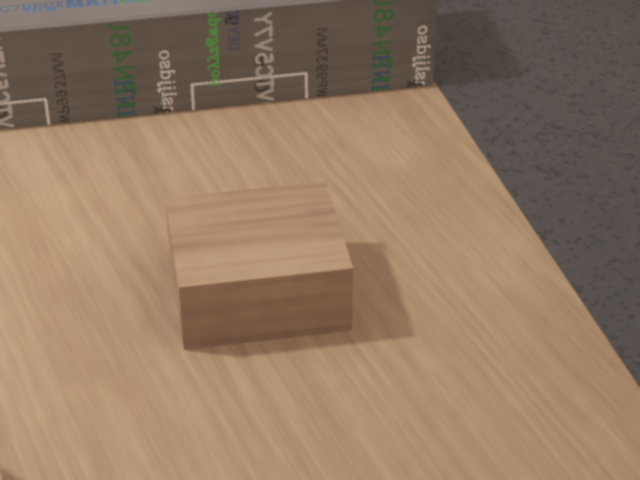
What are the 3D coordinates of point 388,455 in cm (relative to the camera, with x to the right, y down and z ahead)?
(1.7, 5.3, 35.4)

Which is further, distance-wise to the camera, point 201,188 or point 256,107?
point 256,107

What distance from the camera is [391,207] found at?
438mm

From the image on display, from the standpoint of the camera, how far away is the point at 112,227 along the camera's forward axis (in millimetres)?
430

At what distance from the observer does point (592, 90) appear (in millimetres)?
492

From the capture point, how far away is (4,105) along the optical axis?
1.531 ft

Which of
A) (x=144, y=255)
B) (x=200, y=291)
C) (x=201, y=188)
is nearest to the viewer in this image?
(x=200, y=291)

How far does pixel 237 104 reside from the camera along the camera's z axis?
1.586 feet

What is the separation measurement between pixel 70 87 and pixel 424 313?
5.85 inches

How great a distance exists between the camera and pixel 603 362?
382mm

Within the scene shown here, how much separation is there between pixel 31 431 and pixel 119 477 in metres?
0.029

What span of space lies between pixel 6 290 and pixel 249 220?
0.240 feet

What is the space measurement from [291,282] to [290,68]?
0.122 metres

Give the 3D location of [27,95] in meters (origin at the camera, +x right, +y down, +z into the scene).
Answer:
(-0.095, -0.047, 0.466)

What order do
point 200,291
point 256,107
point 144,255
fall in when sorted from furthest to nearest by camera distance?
point 256,107 → point 144,255 → point 200,291

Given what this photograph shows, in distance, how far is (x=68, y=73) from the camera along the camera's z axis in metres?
0.464

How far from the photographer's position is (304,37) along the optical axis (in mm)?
473

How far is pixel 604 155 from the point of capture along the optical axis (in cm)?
46.0

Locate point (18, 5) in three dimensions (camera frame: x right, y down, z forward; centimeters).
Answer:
(-9.8, -7.6, 46.3)

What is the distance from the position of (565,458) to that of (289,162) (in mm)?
149

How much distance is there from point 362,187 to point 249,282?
8.2 centimetres

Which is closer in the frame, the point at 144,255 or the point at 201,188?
the point at 144,255
